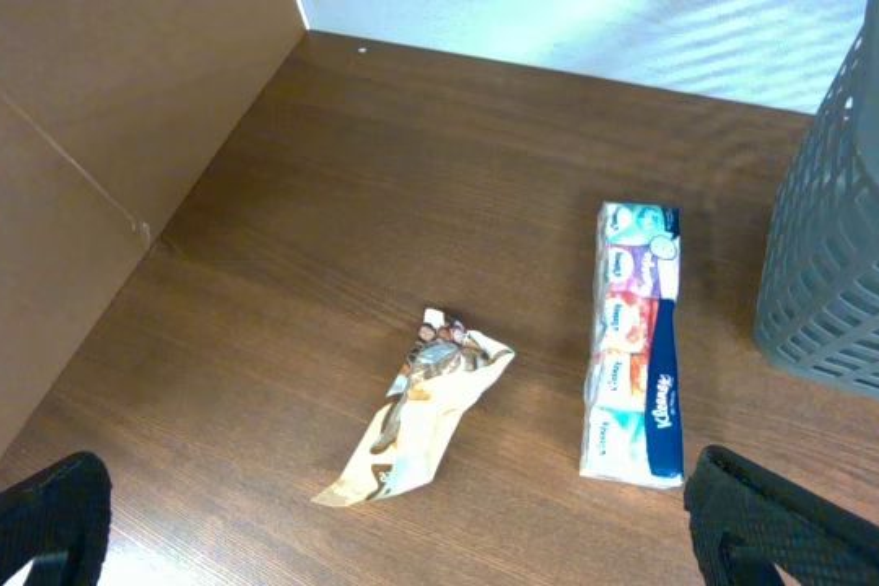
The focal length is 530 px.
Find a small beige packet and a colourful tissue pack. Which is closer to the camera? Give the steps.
Small beige packet: at (458, 360), depth: about 48.1 cm
Colourful tissue pack: at (630, 437), depth: about 42.9 cm
Compare the depths: 42.9 < 48.1
Closer: colourful tissue pack
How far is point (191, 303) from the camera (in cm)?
61.8
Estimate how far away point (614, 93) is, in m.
0.68
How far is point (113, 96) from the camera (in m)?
0.56
